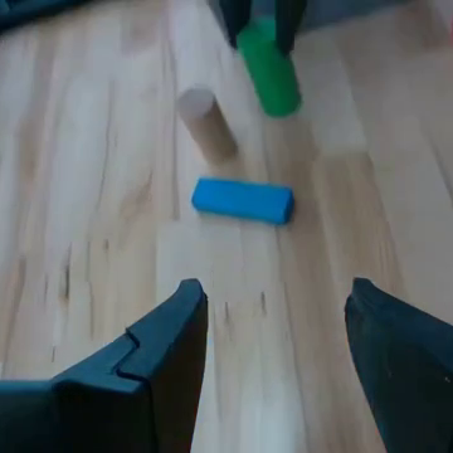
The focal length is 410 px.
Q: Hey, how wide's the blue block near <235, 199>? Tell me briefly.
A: Something like 2.6 cm.
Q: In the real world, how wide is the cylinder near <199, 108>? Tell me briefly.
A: Roughly 2.8 cm.
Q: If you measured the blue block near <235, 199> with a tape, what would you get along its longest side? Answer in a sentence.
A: It measures roughly 7.9 cm.
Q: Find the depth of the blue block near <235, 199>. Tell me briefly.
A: 30.7 cm.
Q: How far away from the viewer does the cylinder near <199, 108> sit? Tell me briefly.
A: Around 29.6 cm.
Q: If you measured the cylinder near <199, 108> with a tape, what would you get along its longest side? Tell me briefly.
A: Roughly 6.1 cm.
